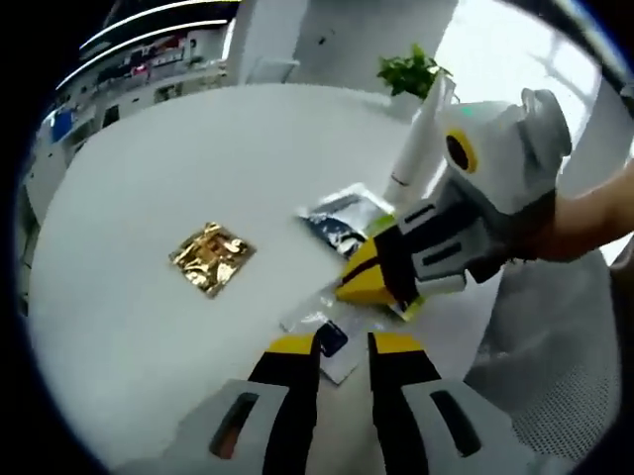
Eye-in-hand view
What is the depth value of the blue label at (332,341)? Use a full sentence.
Seen from the camera, the blue label at (332,341) lies at a depth of 15 centimeters.
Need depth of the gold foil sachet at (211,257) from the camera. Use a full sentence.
Relative to the camera, the gold foil sachet at (211,257) sits at a depth of 17 centimeters.
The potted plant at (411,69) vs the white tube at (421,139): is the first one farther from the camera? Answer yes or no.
yes
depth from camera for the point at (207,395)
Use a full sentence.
The point at (207,395) has a depth from the camera of 9 centimeters.
